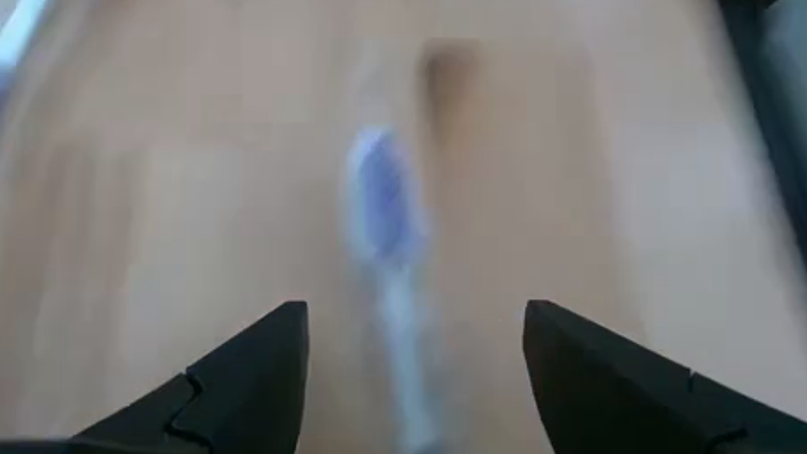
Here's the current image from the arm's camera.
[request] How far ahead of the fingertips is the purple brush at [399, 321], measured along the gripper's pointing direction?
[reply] 0.011 meters
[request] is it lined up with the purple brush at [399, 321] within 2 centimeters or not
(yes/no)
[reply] yes
